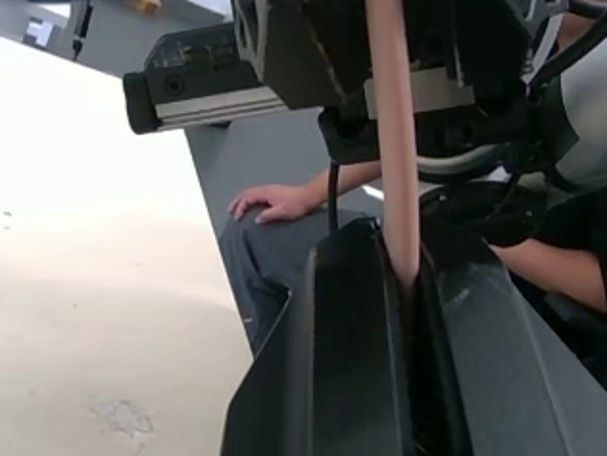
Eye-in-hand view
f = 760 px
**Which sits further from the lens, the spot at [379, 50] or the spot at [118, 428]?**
the spot at [118, 428]

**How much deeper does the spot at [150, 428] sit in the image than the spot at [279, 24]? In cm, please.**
21.4 cm

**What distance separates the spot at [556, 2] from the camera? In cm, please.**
12.6 cm

